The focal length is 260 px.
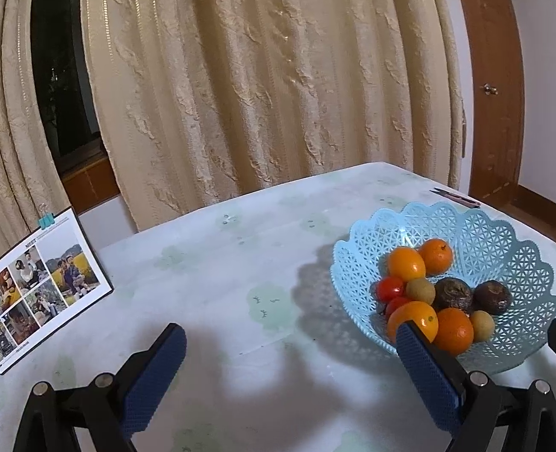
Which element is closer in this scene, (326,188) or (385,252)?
(385,252)

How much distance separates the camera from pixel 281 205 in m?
0.452

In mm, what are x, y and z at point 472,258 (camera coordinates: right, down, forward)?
(212, 31, 229)

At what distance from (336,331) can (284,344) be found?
4.7cm

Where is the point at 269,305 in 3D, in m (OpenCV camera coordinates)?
(-0.009, 0.081, 0.258)

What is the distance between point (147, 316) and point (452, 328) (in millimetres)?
313

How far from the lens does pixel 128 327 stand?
0.854ft

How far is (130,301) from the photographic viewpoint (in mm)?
303

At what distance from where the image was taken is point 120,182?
518 mm

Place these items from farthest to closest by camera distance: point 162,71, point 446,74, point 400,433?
point 446,74
point 162,71
point 400,433

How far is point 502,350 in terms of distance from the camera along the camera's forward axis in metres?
0.129

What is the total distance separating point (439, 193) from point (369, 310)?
317 millimetres

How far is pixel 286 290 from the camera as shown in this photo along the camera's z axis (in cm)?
27.4

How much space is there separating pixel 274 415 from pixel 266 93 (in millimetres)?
709

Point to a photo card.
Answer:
[33,292]

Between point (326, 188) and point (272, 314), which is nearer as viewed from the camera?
point (272, 314)

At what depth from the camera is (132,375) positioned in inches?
2.56

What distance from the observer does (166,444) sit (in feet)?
0.450
